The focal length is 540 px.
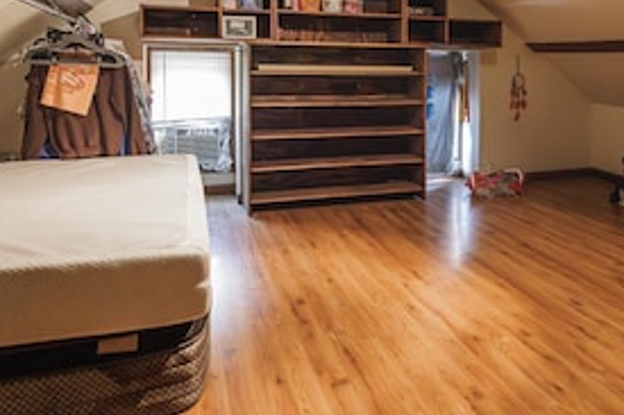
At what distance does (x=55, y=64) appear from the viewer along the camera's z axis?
10.8ft

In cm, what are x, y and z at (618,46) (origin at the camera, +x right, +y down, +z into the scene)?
(251, -130, 389)

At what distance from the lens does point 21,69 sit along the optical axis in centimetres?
448

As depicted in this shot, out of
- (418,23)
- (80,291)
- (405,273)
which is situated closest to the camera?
(80,291)

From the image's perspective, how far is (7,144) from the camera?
15.0ft

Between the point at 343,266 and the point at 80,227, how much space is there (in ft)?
5.26

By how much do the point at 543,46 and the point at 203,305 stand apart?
4328 mm

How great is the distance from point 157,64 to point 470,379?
386 cm

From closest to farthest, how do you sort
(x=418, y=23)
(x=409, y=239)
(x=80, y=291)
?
(x=80, y=291), (x=409, y=239), (x=418, y=23)

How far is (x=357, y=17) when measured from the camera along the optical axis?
15.0 feet

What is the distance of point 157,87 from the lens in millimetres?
4971

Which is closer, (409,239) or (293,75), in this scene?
(409,239)

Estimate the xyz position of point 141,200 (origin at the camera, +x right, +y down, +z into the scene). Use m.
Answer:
(-0.67, -0.07, 2.49)

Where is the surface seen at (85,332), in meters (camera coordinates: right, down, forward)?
(-0.64, 0.33, 1.90)

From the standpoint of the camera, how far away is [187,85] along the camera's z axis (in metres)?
5.04

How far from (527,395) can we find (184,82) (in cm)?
400

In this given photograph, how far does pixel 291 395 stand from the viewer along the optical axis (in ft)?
7.14

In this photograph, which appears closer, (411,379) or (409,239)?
(411,379)

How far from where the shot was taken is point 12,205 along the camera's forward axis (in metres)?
2.53

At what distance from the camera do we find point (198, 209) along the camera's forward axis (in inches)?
96.9

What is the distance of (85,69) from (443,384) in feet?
8.49

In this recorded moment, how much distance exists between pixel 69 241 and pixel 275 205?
8.86 feet

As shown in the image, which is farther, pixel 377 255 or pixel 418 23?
pixel 418 23
